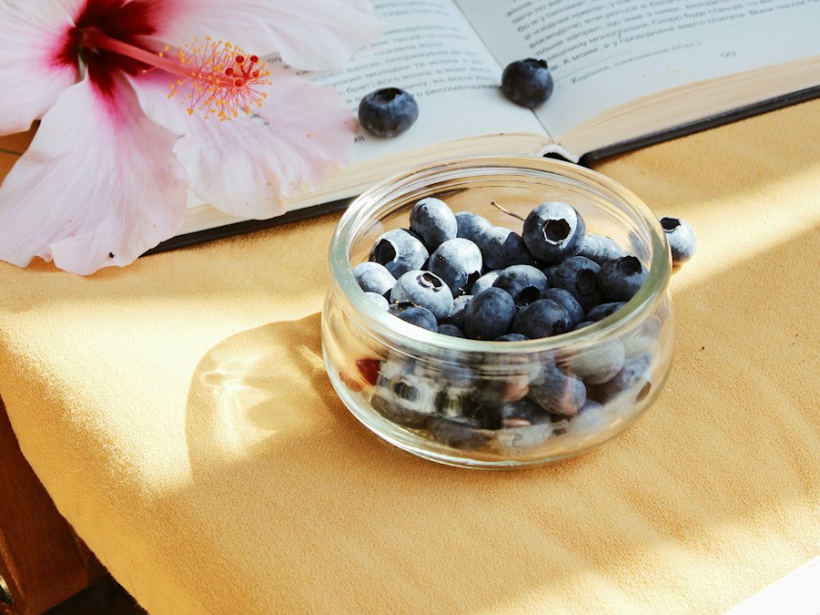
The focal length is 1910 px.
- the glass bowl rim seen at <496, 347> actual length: 9 centimetres
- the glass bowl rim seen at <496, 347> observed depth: 47 centimetres
